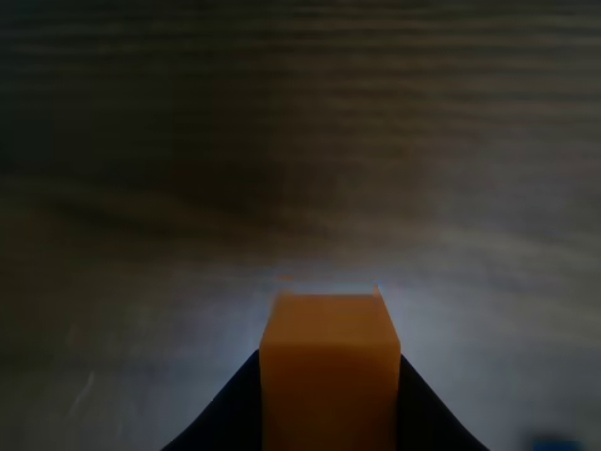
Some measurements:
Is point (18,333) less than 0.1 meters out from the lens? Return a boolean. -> false
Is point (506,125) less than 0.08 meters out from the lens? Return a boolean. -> false
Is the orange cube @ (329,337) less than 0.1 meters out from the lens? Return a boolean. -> true
